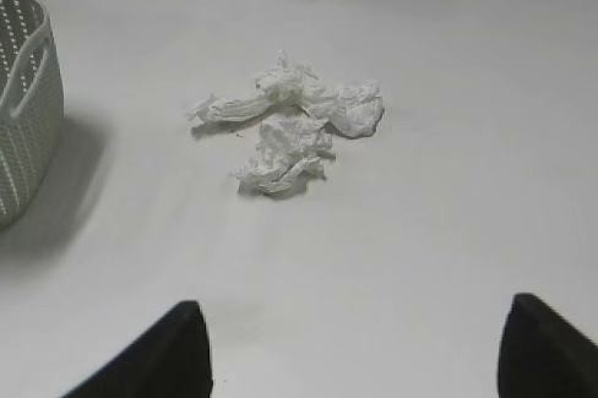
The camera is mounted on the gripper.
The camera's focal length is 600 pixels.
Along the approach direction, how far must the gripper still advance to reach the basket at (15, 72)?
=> The axial distance from the jaws to the basket at (15, 72) is 24.3 cm.
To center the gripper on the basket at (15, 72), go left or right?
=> The lateral correction needed for the basket at (15, 72) is to the left.
